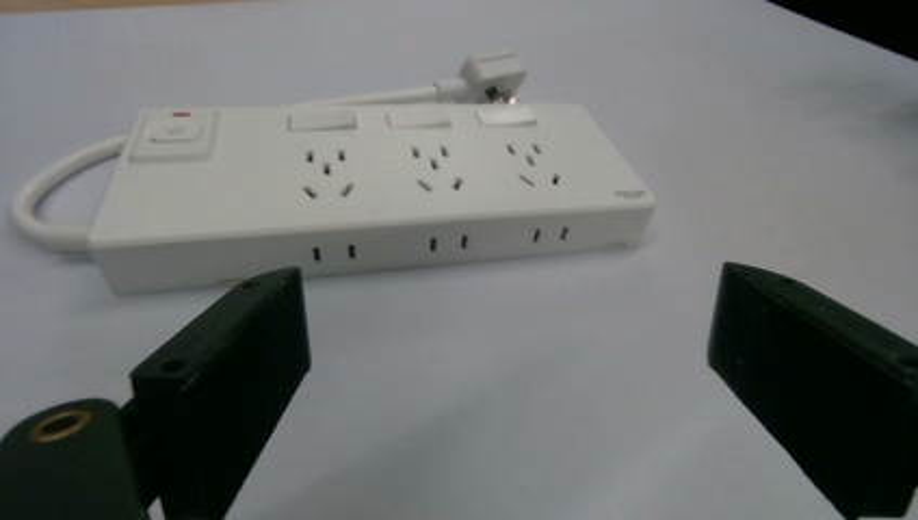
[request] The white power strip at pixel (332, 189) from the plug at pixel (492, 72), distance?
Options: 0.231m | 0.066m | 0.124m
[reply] 0.124m
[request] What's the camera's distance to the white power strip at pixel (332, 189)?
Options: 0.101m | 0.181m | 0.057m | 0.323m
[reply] 0.181m
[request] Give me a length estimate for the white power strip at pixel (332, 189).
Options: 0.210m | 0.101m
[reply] 0.210m
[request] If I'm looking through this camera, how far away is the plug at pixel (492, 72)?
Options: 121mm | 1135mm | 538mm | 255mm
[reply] 255mm
